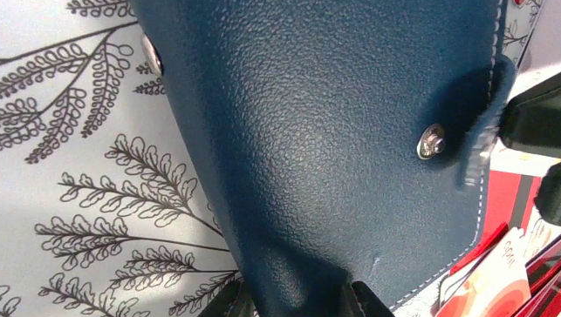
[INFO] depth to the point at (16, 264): 6.8 centimeters
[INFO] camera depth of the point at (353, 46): 6.7 centimeters
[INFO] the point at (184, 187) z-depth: 7.9 centimeters
